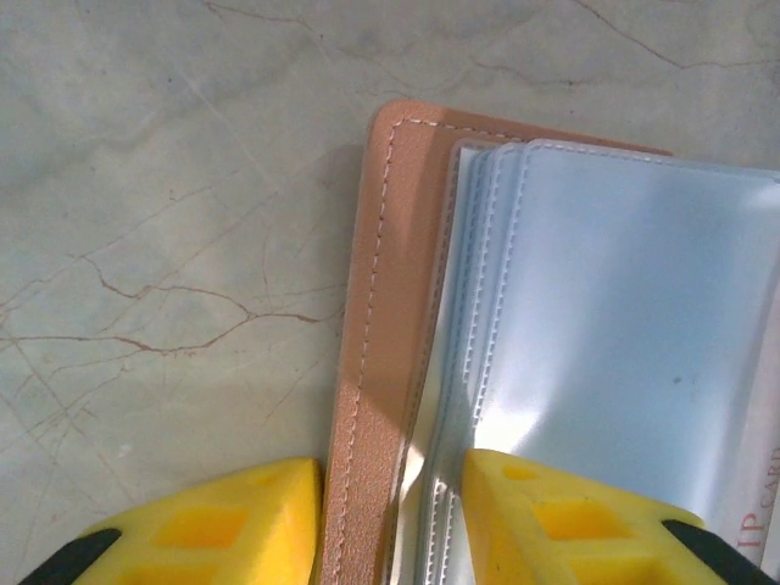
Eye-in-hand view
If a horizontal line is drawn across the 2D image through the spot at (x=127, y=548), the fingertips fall above it.
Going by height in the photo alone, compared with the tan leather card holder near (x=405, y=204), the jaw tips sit lower.
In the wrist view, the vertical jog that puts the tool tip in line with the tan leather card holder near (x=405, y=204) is 5 centimeters up.
